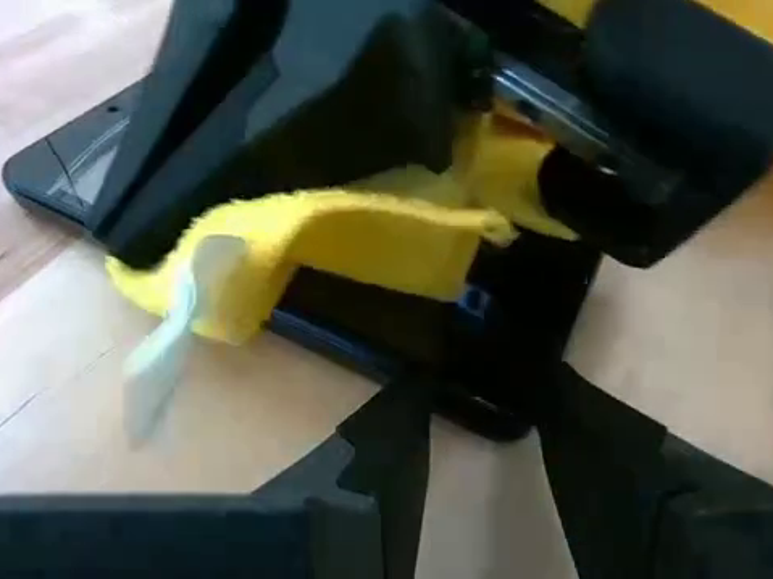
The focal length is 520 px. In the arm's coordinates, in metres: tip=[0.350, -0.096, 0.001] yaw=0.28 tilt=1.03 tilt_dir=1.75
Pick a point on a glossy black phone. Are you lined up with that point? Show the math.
Glossy black phone: at (449, 331)
Spot straight below the gripper: (482, 392)
Offset right in the picture ~ -0.007 m
Offset up in the picture ~ 0.016 m
Picture right, in the arm's axes = (cos(yaw), sin(yaw)) = (cos(0.28), sin(0.28)) = (0.961, 0.276)
Picture up, in the arm's axes = (-sin(yaw), cos(yaw)) = (-0.276, 0.961)
Move = offset right * picture right + offset up * picture up = -0.007 * (0.961, 0.276) + 0.016 * (-0.276, 0.961) = (-0.011, 0.013) m
Goal = tip + move = (0.350, -0.096) + (-0.011, 0.013) = (0.339, -0.083) m
Length of the move = sqrt((-0.011)**2 + 0.013**2) = 0.017 m
Lined up (within 0.02 m)? 0.017 < 0.02, so yes
